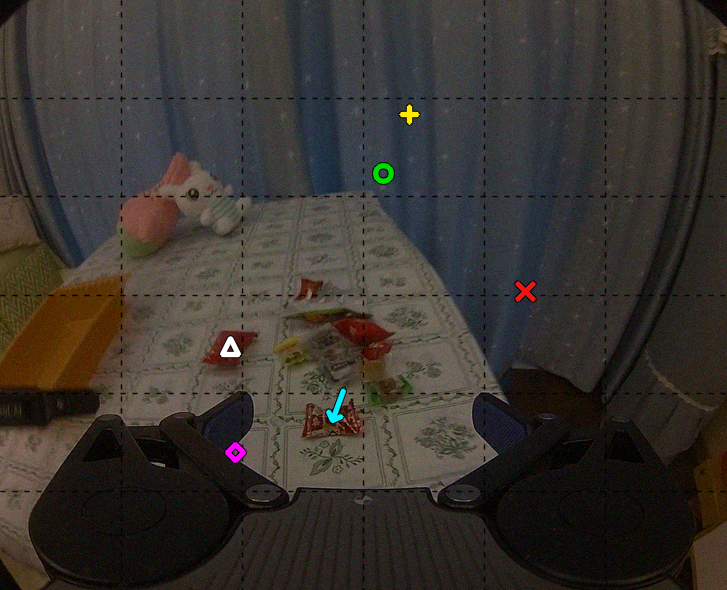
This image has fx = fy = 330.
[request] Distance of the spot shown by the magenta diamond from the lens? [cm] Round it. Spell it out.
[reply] twenty-eight centimetres
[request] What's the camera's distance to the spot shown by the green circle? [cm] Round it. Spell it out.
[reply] eighty-seven centimetres
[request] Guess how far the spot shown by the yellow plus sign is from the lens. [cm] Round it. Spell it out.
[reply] seventy-eight centimetres
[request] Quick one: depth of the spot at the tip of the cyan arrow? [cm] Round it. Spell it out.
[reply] twenty-nine centimetres
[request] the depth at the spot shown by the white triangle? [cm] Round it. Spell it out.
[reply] thirty-six centimetres
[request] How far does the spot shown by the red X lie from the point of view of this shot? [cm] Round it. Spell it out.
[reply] one hundred four centimetres
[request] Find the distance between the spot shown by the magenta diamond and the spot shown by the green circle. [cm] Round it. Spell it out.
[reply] eighty centimetres
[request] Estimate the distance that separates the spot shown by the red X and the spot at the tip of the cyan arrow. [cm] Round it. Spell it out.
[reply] ninety-five centimetres
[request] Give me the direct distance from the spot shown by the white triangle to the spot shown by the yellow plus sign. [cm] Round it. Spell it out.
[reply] seventy-six centimetres
